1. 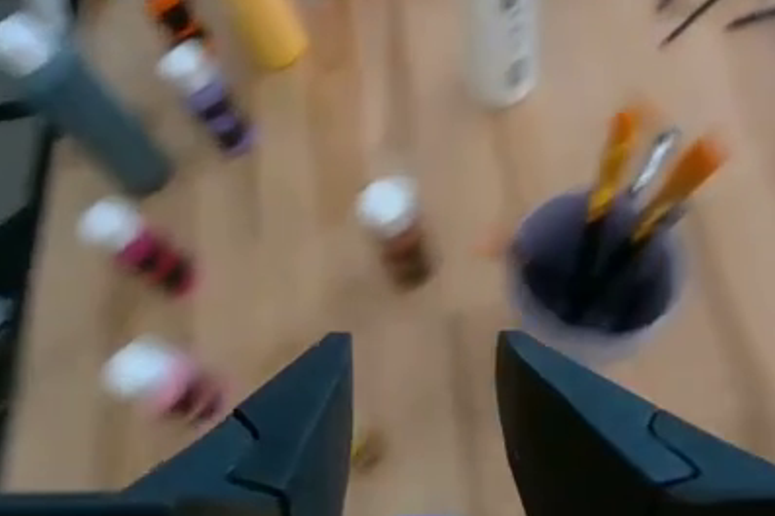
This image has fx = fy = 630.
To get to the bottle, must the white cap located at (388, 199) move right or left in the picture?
Right.
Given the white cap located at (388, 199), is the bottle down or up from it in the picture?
Up.
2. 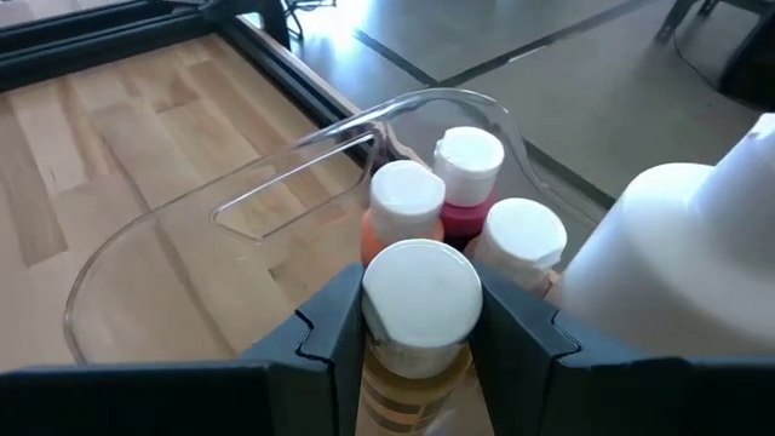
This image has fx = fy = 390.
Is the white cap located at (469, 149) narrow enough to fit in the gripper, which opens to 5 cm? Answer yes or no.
Yes.
